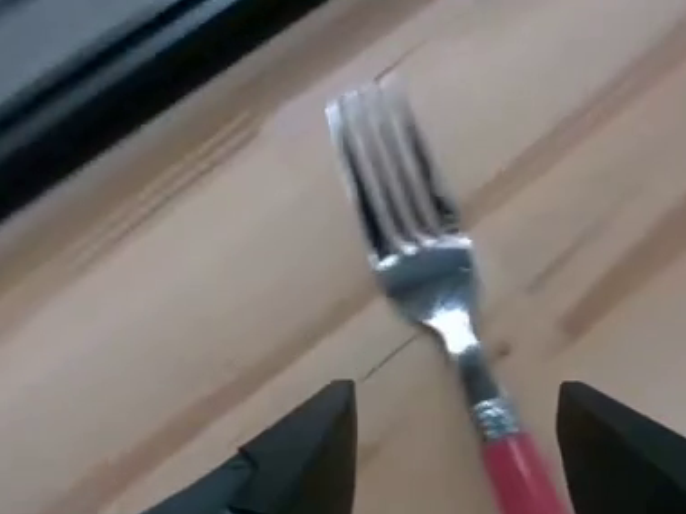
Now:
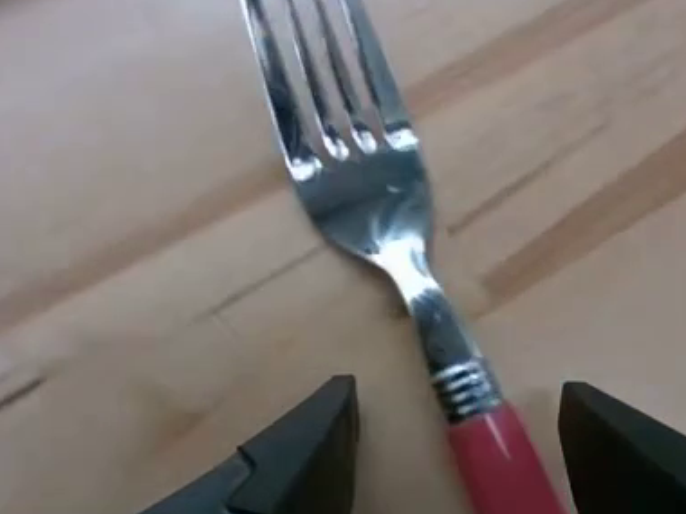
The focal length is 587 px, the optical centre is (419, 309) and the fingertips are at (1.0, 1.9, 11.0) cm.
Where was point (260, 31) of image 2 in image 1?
[351, 175]
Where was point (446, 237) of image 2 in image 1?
[524, 295]
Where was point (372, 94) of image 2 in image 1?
[434, 202]
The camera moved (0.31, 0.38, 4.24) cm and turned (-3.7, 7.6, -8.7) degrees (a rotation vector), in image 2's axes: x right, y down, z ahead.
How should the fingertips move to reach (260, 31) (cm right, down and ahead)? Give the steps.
Same point in image 1: (351, 175)
Lens distortion: small
With the camera's turn undone = (351, 175) rotated by (3.7, -7.6, 8.7) degrees = (294, 116)
Parallax in y = 116 - 31 = 85 px
Pixels from centre = 116 - 309 = -193 px
Depth = (focal length * move down - pixels from centre * move ahead) / parallax = (587 * 0.38 - (-193) * 4.24) / 85 = (223.06 - (-818.32)) / 85 = 1041.38 / 85 = 12.3 cm
Right of the camera = (x - centre x) * depth / focal length = (260 - 419) * 12.3 / 587 = -3.3 cm
Down from the camera = (y - centre y) * depth / focal length = (31 - 309) * 12.3 / 587 = -5.8 cm
From the fingertips = (right, down, depth) - fingertips = (-3.3, -5.8, 12.3) - (1.0, 1.9, 11.0) = (-4.3, -7.7, 1.3) cm
Between the fingers? no
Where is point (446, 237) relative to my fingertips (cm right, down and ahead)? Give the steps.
Same point in image 1: (524, 295)
Lens distortion: small
With the camera's turn undone = (524, 295) rotated by (3.7, -7.6, 8.7) degrees = (449, 268)
Parallax in y = 268 - 237 = 31 px
Pixels from centre = 268 - 309 = -41 px
Depth = (focal length * move down - pixels from centre * move ahead) / parallax = (587 * 0.38 - (-41) * 4.24) / 31 = (223.06 - (-173.84)) / 31 = 396.9 / 31 = 12.8 cm
Right of the camera = (x - centre x) * depth / focal length = (446 - 419) * 12.8 / 587 = 0.6 cm
Down from the camera = (y - centre y) * depth / focal length = (237 - 309) * 12.8 / 587 = -1.6 cm
From the fingertips = (right, down, depth) - fingertips = (0.6, -1.6, 12.8) - (1.0, 1.9, 11.0) = (-0.4, -3.5, 1.8) cm
Between the fingers? no
